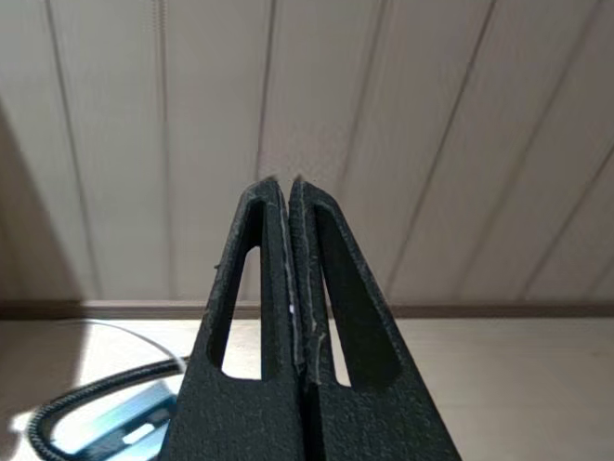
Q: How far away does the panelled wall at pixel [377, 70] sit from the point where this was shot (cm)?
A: 64.6 cm
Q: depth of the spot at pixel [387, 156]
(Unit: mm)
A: 737 mm
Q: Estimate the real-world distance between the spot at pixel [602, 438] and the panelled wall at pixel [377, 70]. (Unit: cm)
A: 55.2 cm
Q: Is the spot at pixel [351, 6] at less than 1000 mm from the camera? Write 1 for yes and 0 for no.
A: 1
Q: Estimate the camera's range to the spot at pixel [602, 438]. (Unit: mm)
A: 810 mm
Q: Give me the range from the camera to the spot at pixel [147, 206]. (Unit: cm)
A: 79.7 cm
